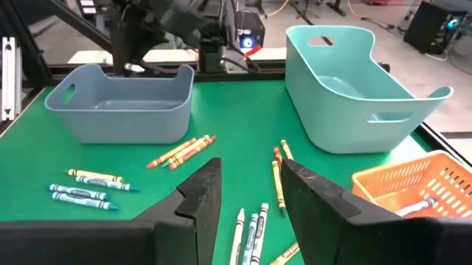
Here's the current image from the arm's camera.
Would a gripper nudging the orange basket @ (x=394, y=185) straight to the image's vertical midline push it left or right?
Answer: left
If the gripper moved left, as seen from its wrist camera, would that carry it toward the blue crayon @ (x=82, y=179)?
Answer: yes
